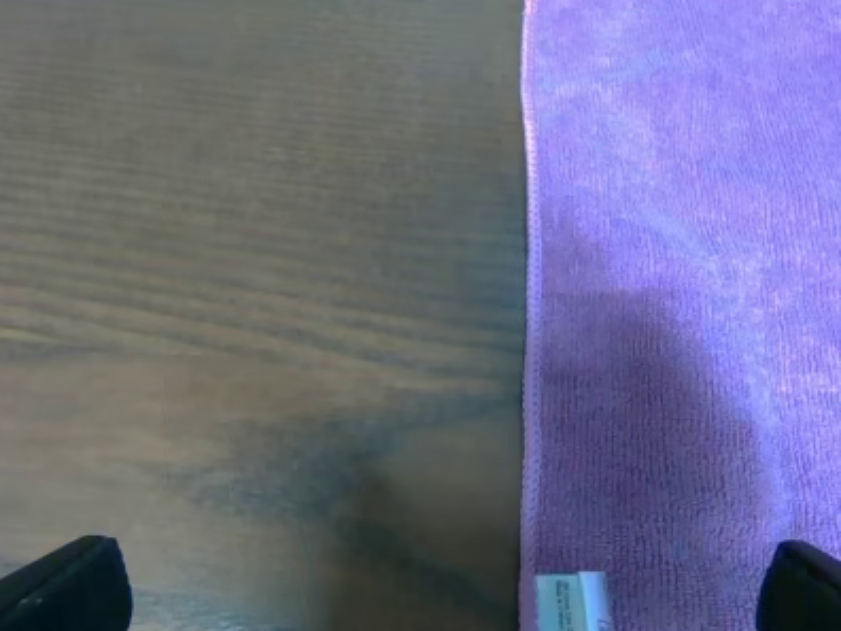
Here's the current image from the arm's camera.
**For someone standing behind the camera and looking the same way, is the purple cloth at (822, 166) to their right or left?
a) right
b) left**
a) right

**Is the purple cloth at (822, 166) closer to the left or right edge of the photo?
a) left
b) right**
b) right

